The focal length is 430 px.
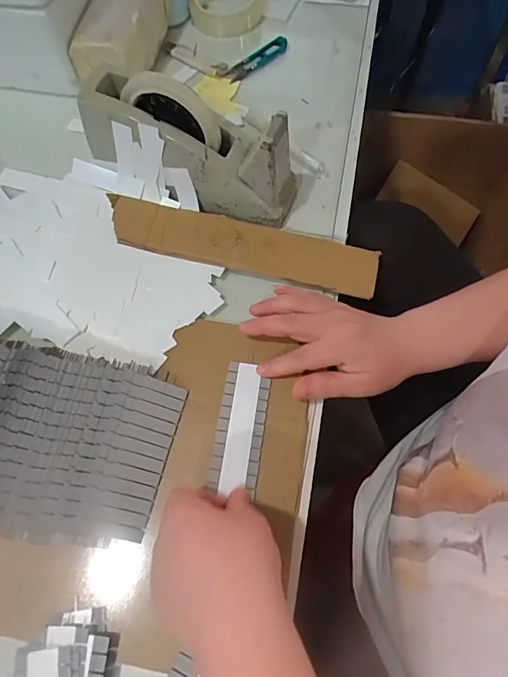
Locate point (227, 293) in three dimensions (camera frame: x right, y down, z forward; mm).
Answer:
(-26, -46, 437)

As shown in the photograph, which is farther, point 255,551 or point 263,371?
point 263,371

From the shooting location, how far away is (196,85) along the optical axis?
0.56m

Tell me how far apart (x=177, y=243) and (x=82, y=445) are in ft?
0.69

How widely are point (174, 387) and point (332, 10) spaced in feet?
1.98

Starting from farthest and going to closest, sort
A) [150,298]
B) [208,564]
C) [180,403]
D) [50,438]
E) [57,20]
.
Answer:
[57,20] > [150,298] > [180,403] > [50,438] > [208,564]

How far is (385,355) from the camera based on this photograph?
1.157 ft

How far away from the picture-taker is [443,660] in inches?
9.15

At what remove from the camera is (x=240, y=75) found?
1.856 feet

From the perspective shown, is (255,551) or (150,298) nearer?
(255,551)

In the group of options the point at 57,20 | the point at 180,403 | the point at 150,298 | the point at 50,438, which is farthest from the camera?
the point at 57,20

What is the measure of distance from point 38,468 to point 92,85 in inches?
13.56

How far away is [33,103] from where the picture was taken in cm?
57.9

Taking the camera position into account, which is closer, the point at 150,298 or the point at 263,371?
the point at 263,371

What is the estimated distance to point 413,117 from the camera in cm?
86.8

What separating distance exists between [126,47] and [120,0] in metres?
0.06

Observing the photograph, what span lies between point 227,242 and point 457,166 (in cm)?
75.6

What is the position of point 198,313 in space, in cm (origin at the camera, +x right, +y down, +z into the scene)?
(-5.4, -2.4, 41.7)

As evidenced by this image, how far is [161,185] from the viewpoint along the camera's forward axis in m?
0.45

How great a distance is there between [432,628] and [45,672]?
25.4 centimetres

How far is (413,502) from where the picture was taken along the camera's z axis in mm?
343

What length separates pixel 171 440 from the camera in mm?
367

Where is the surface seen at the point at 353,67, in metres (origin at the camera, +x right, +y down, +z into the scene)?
(0.132, -0.363, 0.579)
